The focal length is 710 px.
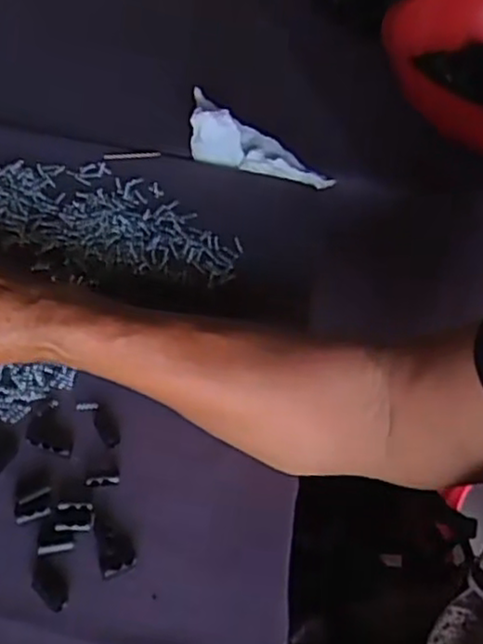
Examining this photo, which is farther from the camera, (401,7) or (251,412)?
(401,7)

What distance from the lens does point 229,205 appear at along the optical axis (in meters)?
0.61

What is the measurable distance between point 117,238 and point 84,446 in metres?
0.17

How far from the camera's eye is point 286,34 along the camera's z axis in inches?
31.55

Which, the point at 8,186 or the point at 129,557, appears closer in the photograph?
the point at 129,557

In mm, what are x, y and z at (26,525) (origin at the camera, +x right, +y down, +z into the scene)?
(-109, 103, 357)

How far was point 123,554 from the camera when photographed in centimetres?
35.5

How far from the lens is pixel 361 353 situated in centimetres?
39.4

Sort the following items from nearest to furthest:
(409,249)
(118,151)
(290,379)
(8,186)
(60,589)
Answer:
(60,589), (290,379), (8,186), (118,151), (409,249)

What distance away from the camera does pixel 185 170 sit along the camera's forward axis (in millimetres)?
595

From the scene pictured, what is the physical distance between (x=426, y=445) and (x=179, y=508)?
132mm

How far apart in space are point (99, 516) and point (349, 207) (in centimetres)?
36.7

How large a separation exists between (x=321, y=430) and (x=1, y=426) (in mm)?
179

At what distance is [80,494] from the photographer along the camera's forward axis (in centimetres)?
37.3

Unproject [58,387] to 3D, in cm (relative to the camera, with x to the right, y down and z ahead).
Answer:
(-10.9, 3.9, 41.7)

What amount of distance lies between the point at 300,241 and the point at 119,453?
1.005 feet

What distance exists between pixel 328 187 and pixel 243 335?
0.805ft

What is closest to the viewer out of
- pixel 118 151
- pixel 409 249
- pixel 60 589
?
pixel 60 589

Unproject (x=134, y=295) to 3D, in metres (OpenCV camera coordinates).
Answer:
(-0.072, -0.018, 0.473)

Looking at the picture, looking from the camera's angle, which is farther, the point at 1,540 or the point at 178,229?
the point at 178,229

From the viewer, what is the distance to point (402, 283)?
2.138ft

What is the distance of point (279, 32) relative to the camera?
796 mm

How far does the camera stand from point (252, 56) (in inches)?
32.64
